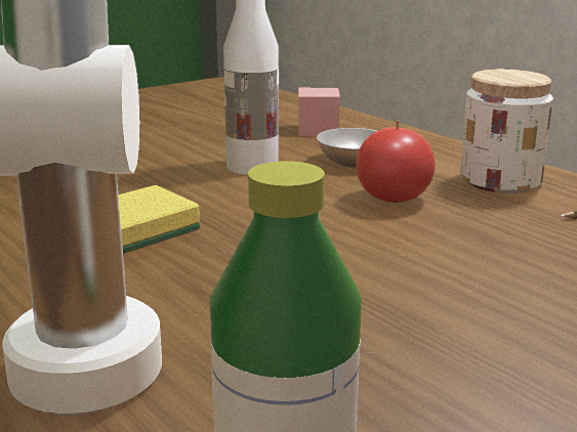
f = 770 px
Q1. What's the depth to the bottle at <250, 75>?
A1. 81.6 cm.

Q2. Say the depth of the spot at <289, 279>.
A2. 29.4 cm.

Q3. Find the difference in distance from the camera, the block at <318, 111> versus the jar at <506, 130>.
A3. 21.7 cm.

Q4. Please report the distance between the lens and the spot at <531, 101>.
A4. 76.5 cm.

